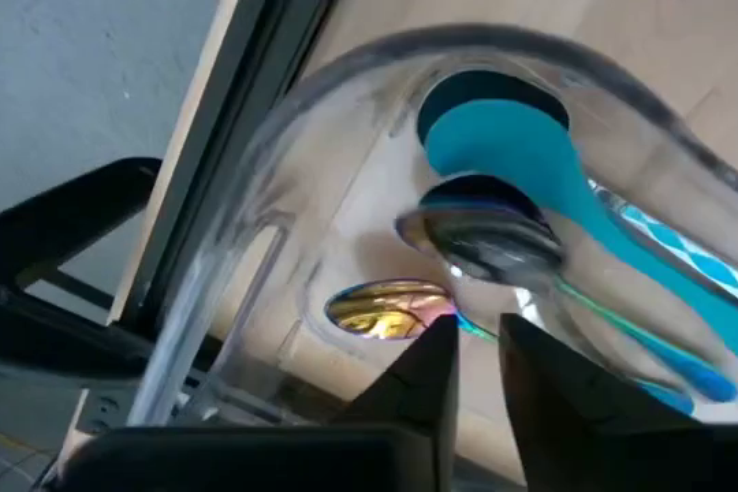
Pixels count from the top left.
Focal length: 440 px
Question: If this photo were rotated 180 degrees, would the blue spoon at x=540, y=151 end up right of centre?
Answer: No

Question: Which edge of the photo, right or left, is the blue spoon at x=540, y=151 farther from?
Answer: Left

